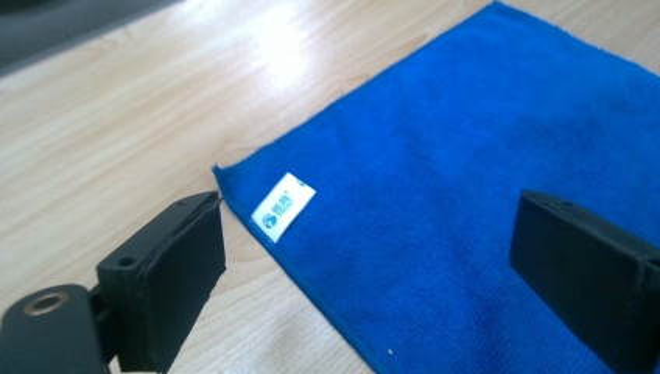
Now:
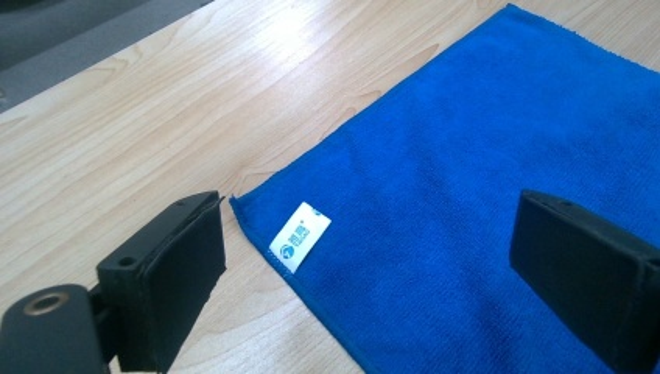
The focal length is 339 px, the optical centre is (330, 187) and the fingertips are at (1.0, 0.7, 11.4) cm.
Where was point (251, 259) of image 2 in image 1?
[232, 229]
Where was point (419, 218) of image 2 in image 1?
[404, 192]
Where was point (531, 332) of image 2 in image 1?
[516, 301]
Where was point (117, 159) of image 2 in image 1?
[100, 132]
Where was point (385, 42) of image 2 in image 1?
[374, 32]
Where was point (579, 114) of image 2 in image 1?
[563, 99]
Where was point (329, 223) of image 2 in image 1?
[313, 194]
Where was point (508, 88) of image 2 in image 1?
[493, 74]
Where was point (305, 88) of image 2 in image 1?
[295, 70]
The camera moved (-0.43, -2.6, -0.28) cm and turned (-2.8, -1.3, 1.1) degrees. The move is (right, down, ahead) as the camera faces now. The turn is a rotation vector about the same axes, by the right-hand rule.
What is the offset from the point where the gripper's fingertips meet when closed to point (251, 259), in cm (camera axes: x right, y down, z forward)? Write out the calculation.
Match in image 1: (232, 229)
Lens distortion: small
Without the rotation = (232, 229) rotated by (2.8, 1.3, -1.1) degrees = (241, 214)
Shift in y = 214 - 259 = -45 px
Pixels from centre = 214 - 187 = 27 px
Depth = (focal length × move down - pixels from centre × move ahead) / shift = (339 × (-2.6) - 27 × (-0.28)) / (-45) = (-881.4 - (-7.56)) / (-45) = -873.84 / (-45) = 19.4 cm
Right of the camera = (x - centre x) × depth / focal length = (251 - 330) × 19.4 / 339 = -4.5 cm
Down from the camera = (y - centre y) × depth / focal length = (259 - 187) × 19.4 / 339 = 4.1 cm
From the fingertips = (right, down, depth) - fingertips = (-4.5, 4.1, 19.4) - (1.0, 0.7, 11.4) = (-5.5, 3.4, 8.0) cm
Would the fingertips close on that exact spot? no
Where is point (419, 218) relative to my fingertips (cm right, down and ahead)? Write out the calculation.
Match in image 1: (404, 192)
Lens distortion: small
Without the rotation = (404, 192) rotated by (2.8, 1.3, -1.1) degrees = (412, 174)
Shift in y = 174 - 218 = -44 px
Pixels from centre = 174 - 187 = -13 px
Depth = (focal length × move down - pixels from centre × move ahead) / shift = (339 × (-2.6) - (-13) × (-0.28)) / (-44) = (-881.4 - 3.64) / (-44) = -885.04 / (-44) = 20.1 cm
Right of the camera = (x - centre x) × depth / focal length = (419 - 330) × 20.1 / 339 = 5.3 cm
Down from the camera = (y - centre y) × depth / focal length = (218 - 187) × 20.1 / 339 = 1.8 cm
From the fingertips = (right, down, depth) - fingertips = (5.3, 1.8, 20.1) - (1.0, 0.7, 11.4) = (4.3, 1.1, 8.7) cm
Would the fingertips close on that exact spot? no
